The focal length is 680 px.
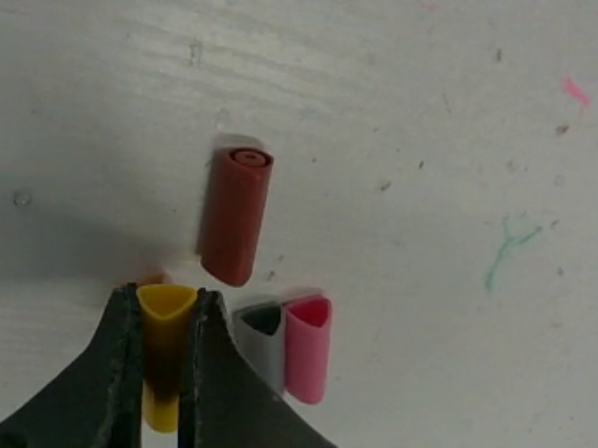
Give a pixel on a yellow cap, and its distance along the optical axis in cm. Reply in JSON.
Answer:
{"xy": [164, 312], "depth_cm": 12.8}

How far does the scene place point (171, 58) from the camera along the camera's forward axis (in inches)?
5.22

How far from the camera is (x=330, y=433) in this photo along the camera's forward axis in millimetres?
219

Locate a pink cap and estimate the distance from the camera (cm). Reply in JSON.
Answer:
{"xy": [307, 349], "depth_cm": 18.1}

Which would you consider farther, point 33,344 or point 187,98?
point 33,344

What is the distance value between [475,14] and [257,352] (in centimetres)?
9.6

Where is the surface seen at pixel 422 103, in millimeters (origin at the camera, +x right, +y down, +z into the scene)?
(28, -28, 161)

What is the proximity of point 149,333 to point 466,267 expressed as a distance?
0.109 m

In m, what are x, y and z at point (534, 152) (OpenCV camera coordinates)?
(0.061, -0.019, 0.183)

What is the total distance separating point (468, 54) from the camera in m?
0.159

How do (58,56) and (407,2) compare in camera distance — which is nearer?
(58,56)

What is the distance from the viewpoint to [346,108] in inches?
6.09

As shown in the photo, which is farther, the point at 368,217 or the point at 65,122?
the point at 368,217

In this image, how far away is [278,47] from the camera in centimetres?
14.0

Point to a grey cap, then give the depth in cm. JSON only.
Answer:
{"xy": [260, 344], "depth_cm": 17.3}

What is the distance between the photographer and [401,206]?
0.177 metres

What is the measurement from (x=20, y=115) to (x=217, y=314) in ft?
0.179

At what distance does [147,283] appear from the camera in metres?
0.161

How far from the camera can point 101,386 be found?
91 millimetres

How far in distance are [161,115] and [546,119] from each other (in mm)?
99

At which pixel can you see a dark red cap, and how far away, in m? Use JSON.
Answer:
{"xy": [237, 217], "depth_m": 0.152}
